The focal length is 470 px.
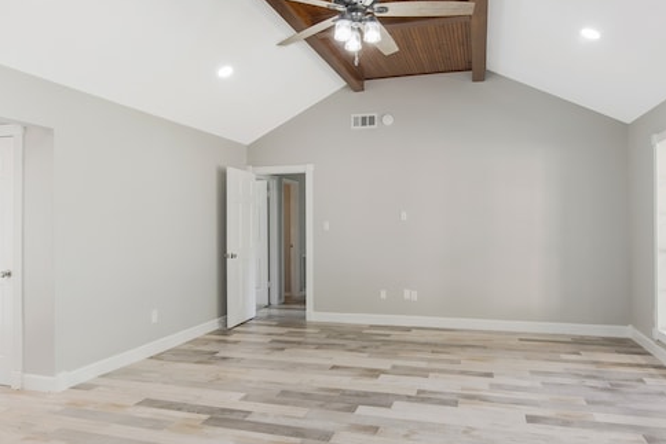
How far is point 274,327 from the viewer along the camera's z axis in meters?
5.89

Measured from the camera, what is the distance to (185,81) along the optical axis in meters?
4.50

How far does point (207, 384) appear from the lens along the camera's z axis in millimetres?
3858

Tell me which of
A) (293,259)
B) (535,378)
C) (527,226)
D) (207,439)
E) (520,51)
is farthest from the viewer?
(293,259)

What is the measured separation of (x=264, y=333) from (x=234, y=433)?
8.75 feet

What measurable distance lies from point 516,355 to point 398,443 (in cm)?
223

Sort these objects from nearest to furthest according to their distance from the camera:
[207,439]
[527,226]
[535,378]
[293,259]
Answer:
[207,439]
[535,378]
[527,226]
[293,259]

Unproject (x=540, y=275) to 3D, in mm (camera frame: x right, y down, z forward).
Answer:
(2442, 631, 5404)

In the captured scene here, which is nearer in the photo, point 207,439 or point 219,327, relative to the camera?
point 207,439

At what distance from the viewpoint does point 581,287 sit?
528cm

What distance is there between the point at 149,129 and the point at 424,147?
10.4ft

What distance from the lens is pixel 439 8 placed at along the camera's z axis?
2.82 meters

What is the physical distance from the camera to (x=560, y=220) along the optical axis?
5.34 meters

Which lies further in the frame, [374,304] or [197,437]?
[374,304]

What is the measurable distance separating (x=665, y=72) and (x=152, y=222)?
474 cm

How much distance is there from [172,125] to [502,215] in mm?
3899

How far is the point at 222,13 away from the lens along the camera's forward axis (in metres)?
3.80

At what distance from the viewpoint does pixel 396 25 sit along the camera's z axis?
425 centimetres

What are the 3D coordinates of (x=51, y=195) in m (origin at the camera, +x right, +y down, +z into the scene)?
(-2.19, -0.20, 3.74)

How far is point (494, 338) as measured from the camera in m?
5.14

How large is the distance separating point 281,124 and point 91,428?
4.37 metres

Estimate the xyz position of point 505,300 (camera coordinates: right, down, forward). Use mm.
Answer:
(2076, 940, 5524)

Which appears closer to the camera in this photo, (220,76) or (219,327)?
(220,76)
